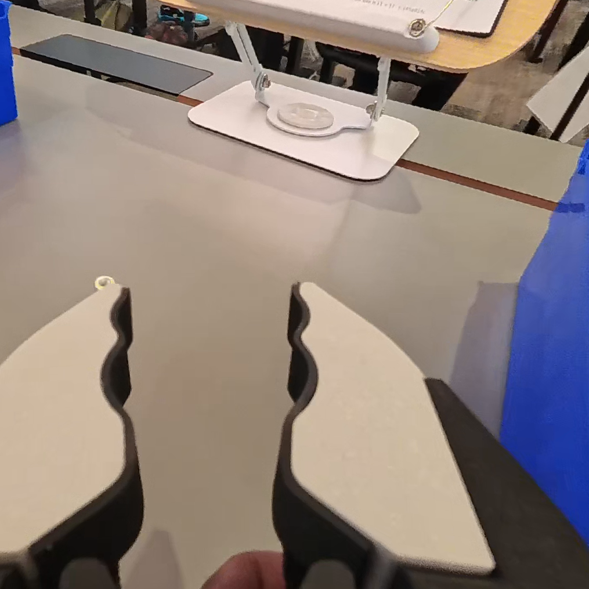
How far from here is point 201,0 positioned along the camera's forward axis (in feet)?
1.321

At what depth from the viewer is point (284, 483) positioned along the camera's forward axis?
0.071 metres

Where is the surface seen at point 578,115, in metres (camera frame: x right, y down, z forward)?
(1.102, -0.716, 2.212)

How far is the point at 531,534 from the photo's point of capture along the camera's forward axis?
0.228 feet

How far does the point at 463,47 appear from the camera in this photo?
379 mm

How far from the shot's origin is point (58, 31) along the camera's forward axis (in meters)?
0.673

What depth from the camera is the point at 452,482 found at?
75mm

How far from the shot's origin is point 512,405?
271mm

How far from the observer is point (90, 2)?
46.63 inches

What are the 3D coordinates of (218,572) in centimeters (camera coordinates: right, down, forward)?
(-3.4, 11.7, 18.7)

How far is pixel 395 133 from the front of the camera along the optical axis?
55.5cm
